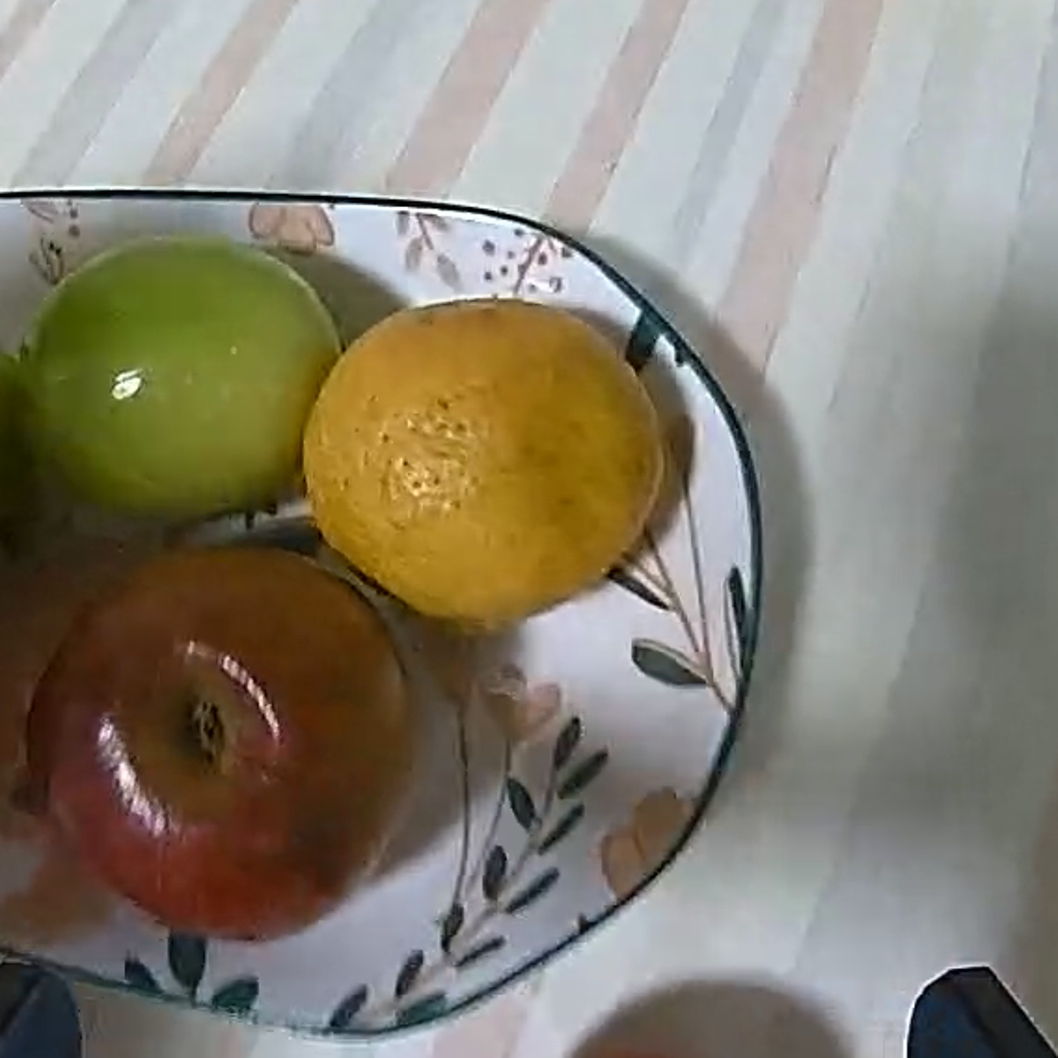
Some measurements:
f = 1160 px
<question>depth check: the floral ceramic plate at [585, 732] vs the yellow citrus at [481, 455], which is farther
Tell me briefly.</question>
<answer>The floral ceramic plate is more distant.</answer>
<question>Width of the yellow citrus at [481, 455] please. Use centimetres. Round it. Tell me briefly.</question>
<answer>It's about 5 cm across.</answer>
